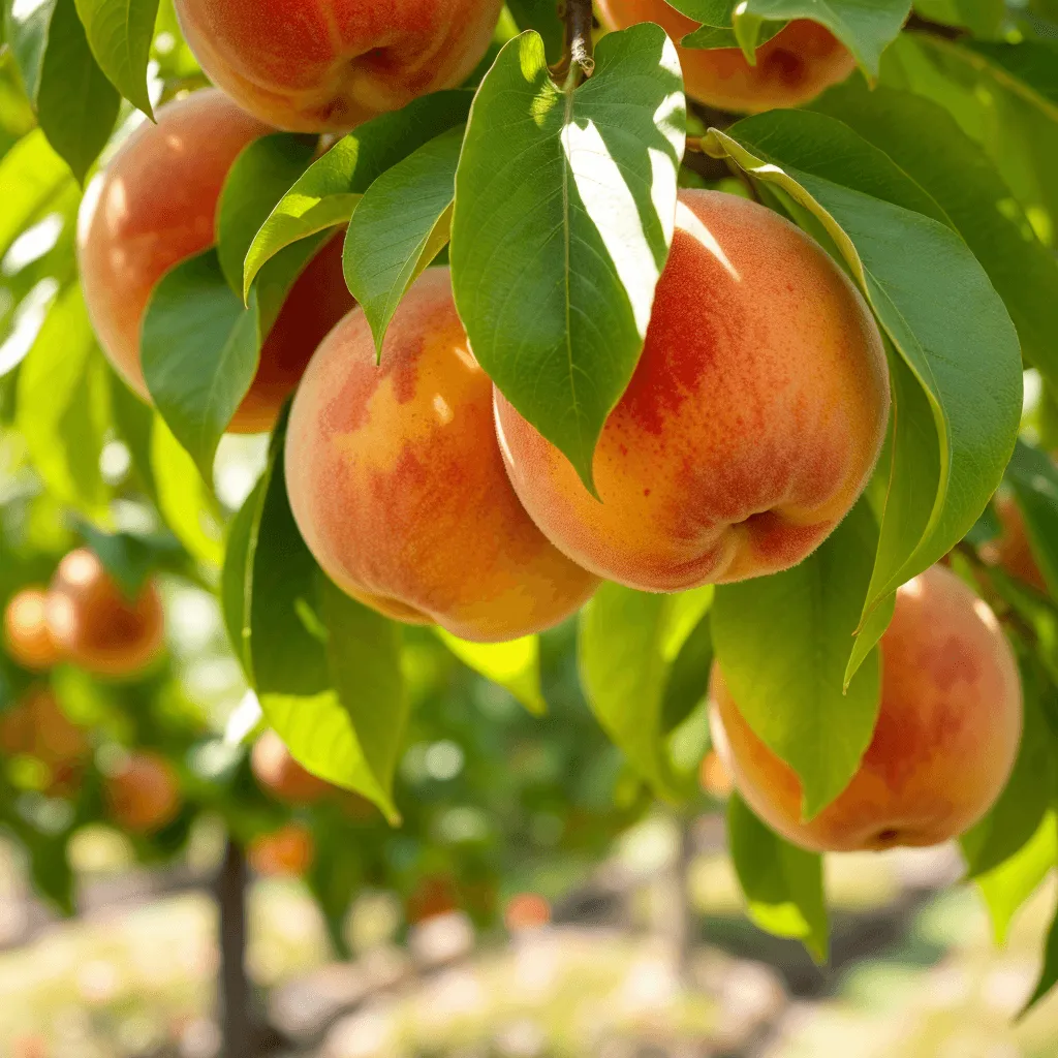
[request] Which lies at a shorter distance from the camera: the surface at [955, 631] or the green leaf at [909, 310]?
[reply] green leaf at [909, 310]
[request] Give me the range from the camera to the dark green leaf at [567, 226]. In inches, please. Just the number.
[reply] 13
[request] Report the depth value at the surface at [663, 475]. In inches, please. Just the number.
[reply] 14
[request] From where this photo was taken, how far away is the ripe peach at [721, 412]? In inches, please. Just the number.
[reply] 14
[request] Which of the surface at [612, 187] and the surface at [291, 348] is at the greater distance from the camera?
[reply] surface at [291, 348]
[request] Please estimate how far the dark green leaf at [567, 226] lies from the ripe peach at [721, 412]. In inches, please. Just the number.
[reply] 2
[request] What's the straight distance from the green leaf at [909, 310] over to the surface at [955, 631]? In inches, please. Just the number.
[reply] 7
